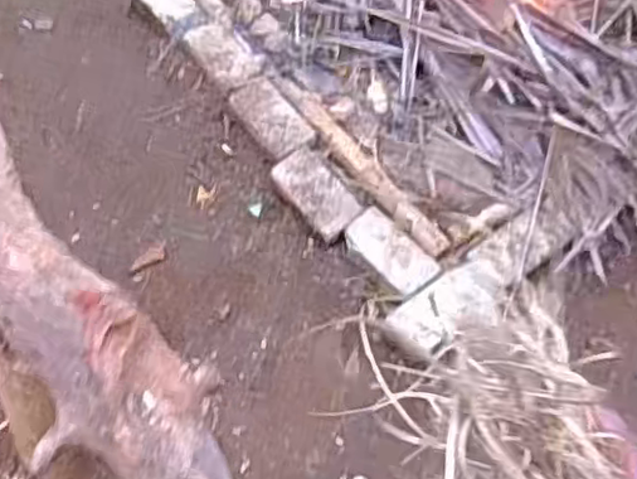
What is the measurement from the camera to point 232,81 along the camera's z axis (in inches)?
77.37

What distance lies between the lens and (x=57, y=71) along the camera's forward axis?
1966mm

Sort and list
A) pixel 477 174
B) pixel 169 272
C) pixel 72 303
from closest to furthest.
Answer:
pixel 72 303
pixel 169 272
pixel 477 174

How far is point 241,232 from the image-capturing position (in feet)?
5.931

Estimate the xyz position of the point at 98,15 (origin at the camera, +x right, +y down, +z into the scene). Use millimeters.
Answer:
(-595, -601, 2106)

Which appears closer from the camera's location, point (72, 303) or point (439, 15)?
point (72, 303)

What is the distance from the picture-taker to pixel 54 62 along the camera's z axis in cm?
199.1

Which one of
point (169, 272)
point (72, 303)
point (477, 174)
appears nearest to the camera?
point (72, 303)

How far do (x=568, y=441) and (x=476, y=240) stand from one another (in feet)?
4.491

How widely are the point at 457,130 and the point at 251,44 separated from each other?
0.551 meters

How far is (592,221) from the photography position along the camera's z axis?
183.0 cm

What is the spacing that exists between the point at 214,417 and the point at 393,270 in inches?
20.40

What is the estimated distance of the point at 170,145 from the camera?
74.20 inches

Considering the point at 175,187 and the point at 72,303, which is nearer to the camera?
the point at 72,303

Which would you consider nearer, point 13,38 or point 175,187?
point 175,187

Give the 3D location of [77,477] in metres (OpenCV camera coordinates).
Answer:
(-0.444, 0.439, 1.371)

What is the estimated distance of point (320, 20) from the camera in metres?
2.142

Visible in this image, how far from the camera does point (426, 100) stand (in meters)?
1.980

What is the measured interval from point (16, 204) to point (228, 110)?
0.926 m

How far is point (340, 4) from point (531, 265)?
33.17 inches

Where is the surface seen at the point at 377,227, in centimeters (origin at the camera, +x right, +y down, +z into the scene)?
(12.1, -2.3, 179.1)

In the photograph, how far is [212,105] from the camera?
1.948 meters

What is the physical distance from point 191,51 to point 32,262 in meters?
1.150
